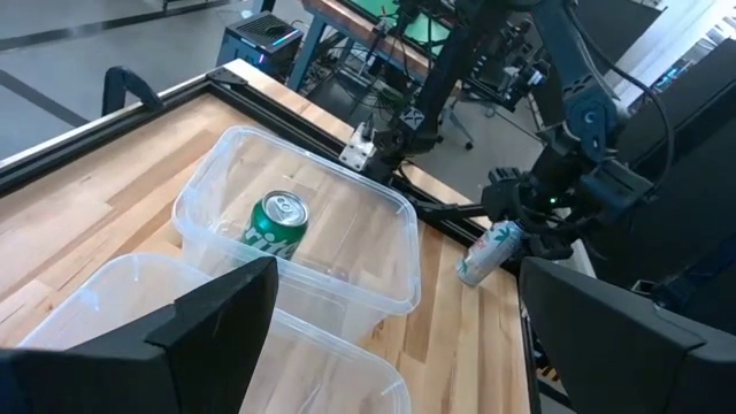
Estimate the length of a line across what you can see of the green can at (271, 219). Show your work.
Actual size ≈ 6.4 cm
Endpoints: (251, 211), (305, 233)
Size in the image = √((305 - 251)² + (233 - 211)²) = 58 px
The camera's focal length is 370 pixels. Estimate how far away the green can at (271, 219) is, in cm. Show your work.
Distance = focal length × actual size / size in the image = 370 × 6.4 / 58 = 40.8 cm
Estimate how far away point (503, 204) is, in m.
0.56
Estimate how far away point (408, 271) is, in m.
0.41
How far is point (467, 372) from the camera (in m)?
0.55
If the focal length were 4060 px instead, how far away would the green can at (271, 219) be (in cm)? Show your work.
Distance = focal length × actual size / size in the image = 4060 × 6.4 / 58 = 448.0 cm
